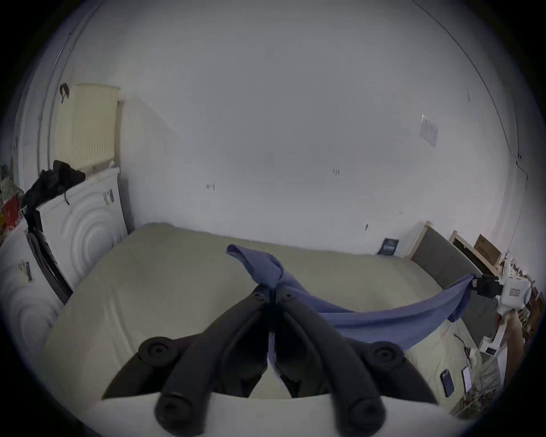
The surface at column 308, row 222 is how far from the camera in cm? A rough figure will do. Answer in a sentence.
That's 90 cm.
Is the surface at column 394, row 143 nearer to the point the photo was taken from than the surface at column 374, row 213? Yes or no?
yes
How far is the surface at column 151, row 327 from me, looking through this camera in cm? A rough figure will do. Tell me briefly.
Looks like 33 cm.
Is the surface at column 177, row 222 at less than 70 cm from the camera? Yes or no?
no
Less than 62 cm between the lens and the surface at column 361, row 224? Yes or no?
no
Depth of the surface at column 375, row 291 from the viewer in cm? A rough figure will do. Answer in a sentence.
That's 66 cm.
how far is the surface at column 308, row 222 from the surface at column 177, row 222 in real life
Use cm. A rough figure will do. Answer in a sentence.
The distance is about 79 cm.
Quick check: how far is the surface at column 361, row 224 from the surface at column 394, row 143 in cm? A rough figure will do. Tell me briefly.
Around 55 cm, point to point.
